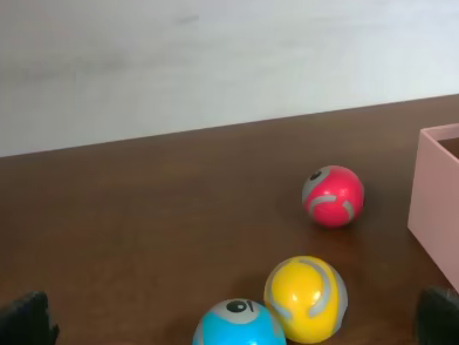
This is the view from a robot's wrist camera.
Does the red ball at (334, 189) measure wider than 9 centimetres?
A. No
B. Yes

A.

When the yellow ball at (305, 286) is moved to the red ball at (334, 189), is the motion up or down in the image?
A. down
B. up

B.

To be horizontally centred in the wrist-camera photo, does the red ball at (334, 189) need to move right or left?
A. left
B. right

A.

